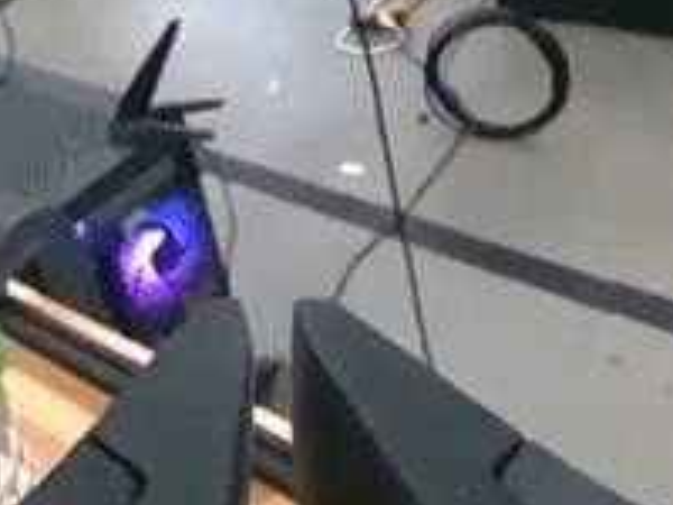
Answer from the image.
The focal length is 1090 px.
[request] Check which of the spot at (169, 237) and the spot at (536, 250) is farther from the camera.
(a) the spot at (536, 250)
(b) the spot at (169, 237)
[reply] a
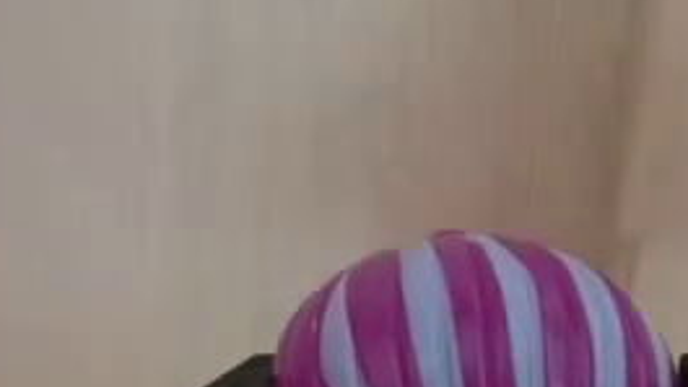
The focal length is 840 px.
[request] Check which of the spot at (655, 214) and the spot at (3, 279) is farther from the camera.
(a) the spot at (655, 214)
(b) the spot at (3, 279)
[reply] b
